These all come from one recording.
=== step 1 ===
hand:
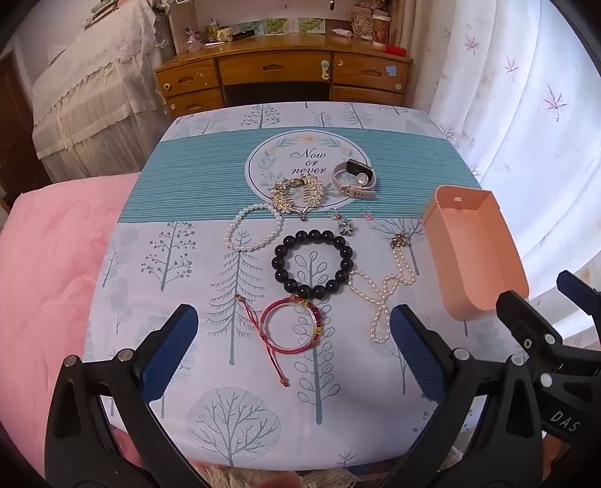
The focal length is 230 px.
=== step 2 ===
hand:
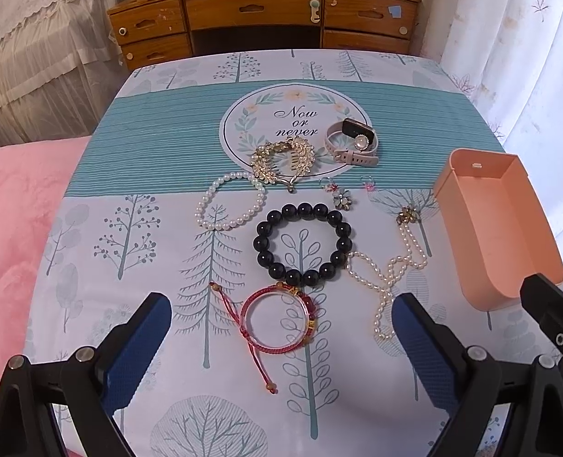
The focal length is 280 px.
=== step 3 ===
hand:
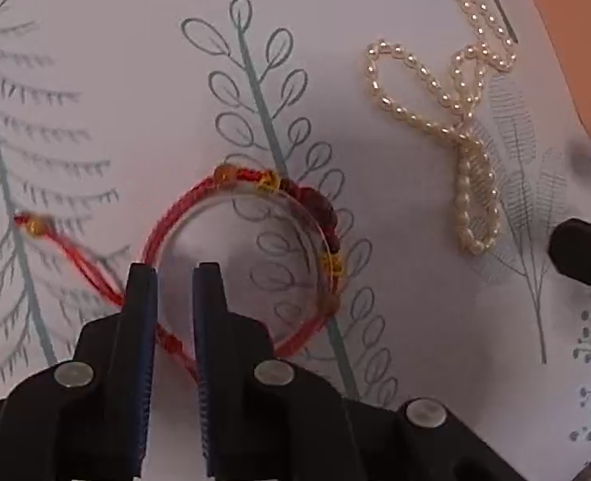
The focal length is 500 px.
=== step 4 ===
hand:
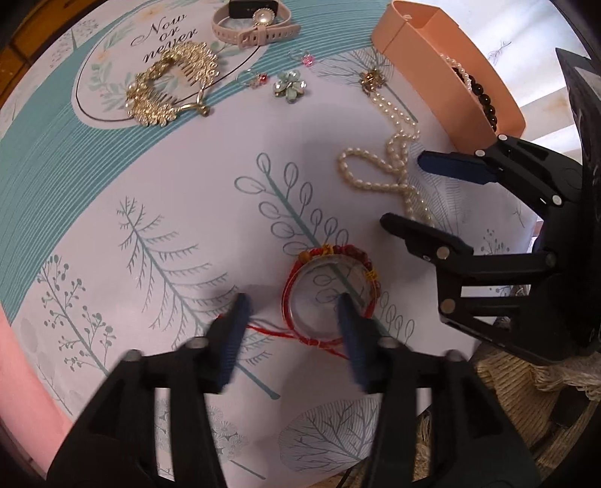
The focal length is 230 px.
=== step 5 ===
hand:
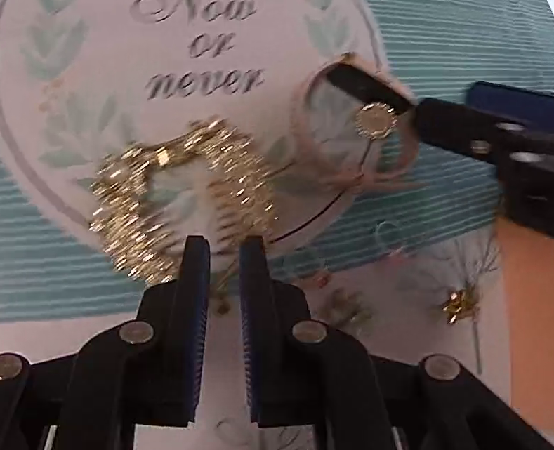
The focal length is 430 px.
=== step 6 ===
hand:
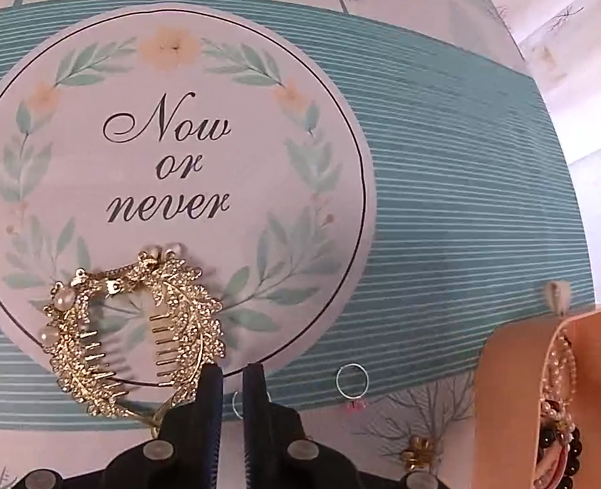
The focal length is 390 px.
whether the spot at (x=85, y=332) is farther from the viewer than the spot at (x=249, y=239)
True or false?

false

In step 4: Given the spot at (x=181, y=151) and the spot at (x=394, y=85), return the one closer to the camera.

spot at (x=181, y=151)

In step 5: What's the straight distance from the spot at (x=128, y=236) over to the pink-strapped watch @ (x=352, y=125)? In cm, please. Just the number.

11.6

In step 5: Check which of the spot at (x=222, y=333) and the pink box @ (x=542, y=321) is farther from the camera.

pink box @ (x=542, y=321)

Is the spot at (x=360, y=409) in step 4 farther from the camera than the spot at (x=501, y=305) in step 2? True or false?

false

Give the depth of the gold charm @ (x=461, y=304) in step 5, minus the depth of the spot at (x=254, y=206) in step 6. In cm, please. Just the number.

4.9

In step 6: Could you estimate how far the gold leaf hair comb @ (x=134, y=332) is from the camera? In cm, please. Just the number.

13.8

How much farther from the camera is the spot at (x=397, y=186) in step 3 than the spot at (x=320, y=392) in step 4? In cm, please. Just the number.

3.8

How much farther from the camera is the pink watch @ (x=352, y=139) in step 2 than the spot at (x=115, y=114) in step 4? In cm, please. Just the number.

21.9

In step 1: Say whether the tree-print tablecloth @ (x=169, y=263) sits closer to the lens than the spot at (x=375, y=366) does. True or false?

false

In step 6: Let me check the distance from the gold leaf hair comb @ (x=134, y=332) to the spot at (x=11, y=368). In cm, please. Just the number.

5.6

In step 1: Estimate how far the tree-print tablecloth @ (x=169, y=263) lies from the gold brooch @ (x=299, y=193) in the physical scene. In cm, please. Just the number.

19.9

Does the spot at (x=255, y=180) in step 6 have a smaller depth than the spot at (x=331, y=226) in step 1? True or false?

true

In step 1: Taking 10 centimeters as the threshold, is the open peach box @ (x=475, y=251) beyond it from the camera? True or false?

true

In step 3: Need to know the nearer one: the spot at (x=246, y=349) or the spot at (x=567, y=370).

spot at (x=246, y=349)

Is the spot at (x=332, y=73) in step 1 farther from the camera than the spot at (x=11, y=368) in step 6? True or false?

true

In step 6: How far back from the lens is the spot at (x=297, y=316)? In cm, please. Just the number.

16.3

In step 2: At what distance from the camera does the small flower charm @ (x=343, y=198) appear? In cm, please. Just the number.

28.3

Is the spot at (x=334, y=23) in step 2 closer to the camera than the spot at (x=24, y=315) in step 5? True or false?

false

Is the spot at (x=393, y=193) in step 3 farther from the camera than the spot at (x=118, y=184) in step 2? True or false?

false

